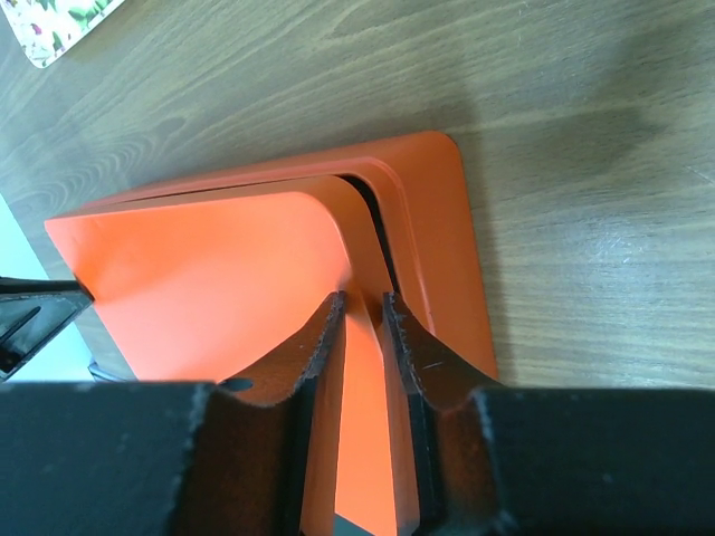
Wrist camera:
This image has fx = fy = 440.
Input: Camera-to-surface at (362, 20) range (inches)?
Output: 7.6
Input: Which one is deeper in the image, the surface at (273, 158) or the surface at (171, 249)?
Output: surface at (273, 158)
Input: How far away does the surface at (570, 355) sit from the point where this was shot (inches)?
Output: 8.1
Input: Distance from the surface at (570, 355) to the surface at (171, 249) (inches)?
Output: 7.8
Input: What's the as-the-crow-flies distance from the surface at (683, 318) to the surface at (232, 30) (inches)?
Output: 10.3
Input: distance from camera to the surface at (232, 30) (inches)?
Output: 9.6
